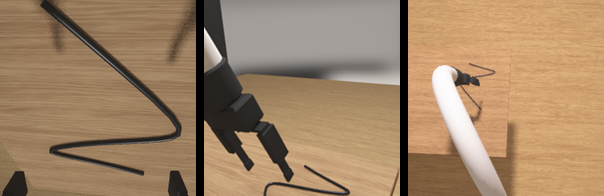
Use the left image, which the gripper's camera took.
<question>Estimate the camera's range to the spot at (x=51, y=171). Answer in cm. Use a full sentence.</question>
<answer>The distance from the camera to the spot at (x=51, y=171) is 38 centimeters.</answer>
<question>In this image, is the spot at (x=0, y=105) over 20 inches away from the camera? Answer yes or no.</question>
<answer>no</answer>
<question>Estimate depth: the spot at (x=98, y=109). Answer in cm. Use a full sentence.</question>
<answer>The camera is separated from the spot at (x=98, y=109) by 25 centimeters.</answer>
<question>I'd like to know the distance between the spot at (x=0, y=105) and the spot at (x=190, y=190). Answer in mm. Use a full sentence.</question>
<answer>The 3D distance between the spot at (x=0, y=105) and the spot at (x=190, y=190) comes to 323 millimeters.</answer>
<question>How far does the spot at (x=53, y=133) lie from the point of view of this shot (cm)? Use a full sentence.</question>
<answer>The estimated depth of the spot at (x=53, y=133) from the camera is 29 centimeters.</answer>
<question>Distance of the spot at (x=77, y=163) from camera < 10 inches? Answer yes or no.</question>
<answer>no</answer>
